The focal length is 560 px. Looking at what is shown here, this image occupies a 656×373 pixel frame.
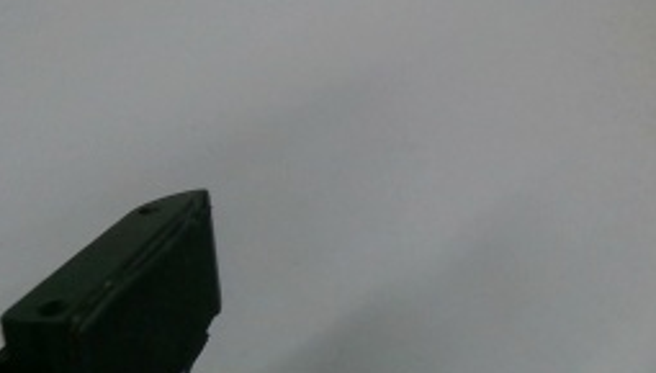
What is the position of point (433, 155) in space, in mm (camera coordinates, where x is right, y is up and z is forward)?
(34, 10, 177)

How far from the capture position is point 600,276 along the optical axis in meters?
0.150

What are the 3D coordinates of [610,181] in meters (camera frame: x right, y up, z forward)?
(0.091, 0.002, 0.169)

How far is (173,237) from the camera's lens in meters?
0.083

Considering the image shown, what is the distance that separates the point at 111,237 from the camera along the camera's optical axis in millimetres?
81

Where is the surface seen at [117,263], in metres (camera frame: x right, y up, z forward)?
(-0.026, -0.010, 0.074)

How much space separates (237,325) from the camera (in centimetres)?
14.7

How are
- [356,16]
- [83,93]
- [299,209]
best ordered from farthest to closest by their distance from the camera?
[356,16] > [83,93] > [299,209]

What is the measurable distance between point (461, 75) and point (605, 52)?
60 mm

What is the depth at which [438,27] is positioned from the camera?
0.698ft

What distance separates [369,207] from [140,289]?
9.9 centimetres

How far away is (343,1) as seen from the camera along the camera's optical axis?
222mm

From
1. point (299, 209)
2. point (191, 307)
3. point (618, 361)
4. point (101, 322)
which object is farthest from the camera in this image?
point (299, 209)

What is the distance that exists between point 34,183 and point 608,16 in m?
0.216

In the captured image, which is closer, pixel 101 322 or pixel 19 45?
pixel 101 322

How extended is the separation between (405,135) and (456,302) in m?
0.060

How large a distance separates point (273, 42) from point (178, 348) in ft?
0.479

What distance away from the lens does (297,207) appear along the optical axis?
167mm

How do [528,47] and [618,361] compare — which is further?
[528,47]

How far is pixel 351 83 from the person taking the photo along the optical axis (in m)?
0.196

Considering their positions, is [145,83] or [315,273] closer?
[315,273]

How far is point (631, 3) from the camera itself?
0.220 m

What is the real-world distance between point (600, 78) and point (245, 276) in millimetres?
144
